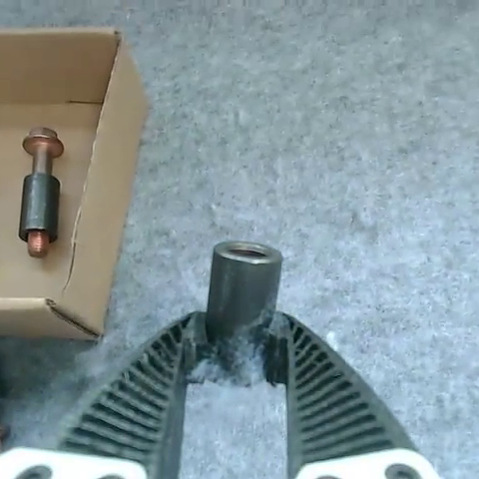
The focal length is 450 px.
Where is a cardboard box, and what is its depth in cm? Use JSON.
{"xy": [2, 84], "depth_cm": 27.0}
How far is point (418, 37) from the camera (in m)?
0.291
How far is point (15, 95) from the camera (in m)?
0.278
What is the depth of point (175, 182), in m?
0.255
